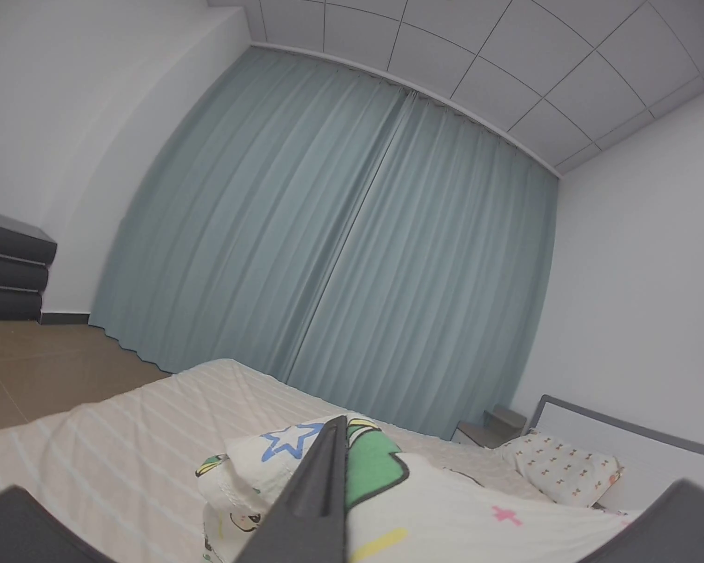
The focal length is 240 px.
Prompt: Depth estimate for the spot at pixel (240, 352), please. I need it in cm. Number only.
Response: 141.0

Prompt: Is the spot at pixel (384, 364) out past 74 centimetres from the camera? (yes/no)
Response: yes

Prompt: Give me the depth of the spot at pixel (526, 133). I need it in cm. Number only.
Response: 170.6

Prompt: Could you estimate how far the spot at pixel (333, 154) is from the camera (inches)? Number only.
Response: 64.5

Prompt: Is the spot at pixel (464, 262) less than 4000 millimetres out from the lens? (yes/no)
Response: yes

